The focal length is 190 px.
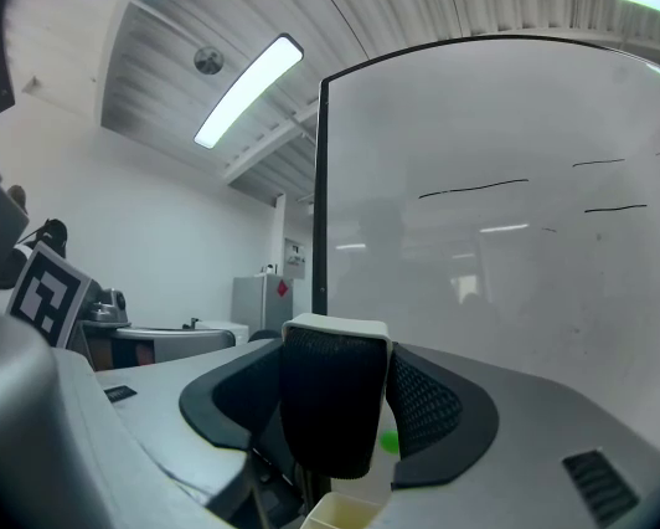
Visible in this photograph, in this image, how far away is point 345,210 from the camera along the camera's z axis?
0.233 metres

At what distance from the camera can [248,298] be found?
2172 millimetres

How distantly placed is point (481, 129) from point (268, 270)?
7.760ft

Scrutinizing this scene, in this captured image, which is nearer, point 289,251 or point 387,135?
point 387,135

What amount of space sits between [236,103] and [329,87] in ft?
4.235

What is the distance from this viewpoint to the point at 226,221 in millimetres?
2425

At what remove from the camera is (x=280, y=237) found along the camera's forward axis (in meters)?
2.973

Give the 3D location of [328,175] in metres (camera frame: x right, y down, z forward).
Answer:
(-0.003, -0.130, 0.257)

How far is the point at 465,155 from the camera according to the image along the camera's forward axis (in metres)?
0.169

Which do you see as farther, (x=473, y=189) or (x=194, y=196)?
(x=194, y=196)

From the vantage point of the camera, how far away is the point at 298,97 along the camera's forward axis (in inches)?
55.81

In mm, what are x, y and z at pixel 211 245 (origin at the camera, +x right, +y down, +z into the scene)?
(-1555, -228, 2237)

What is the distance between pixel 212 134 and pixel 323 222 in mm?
1820

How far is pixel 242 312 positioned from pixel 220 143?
2141 millimetres

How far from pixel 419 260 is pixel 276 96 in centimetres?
211.3

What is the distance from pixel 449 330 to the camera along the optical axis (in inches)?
6.19

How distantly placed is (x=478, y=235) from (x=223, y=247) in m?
2.740

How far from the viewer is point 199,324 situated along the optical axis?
156.7 centimetres

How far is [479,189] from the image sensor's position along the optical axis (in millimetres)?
159

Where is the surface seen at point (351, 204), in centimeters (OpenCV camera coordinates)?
(2.8, -7.7, 23.1)

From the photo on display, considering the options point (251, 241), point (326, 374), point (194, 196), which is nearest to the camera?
point (326, 374)

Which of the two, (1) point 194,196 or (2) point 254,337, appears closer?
(2) point 254,337

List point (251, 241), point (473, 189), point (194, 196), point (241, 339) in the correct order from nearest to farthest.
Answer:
point (473, 189)
point (241, 339)
point (194, 196)
point (251, 241)
